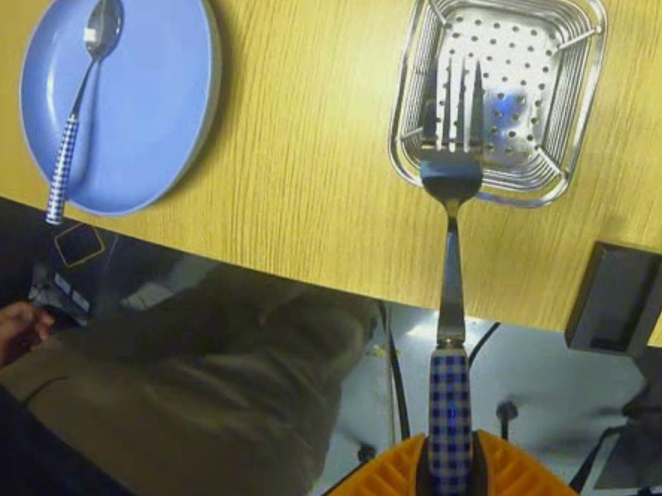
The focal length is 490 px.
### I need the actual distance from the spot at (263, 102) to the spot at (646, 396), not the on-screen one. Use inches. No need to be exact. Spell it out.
forty-nine inches

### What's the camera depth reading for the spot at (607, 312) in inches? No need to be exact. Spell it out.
ten inches

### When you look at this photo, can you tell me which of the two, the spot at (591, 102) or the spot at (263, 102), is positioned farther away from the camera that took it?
the spot at (263, 102)

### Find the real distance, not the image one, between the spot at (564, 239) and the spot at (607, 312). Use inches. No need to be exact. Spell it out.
two inches

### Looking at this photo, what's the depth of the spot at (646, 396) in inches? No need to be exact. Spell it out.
forty inches

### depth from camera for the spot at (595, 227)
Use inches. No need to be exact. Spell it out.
ten inches

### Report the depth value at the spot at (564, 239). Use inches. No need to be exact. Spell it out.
eleven inches

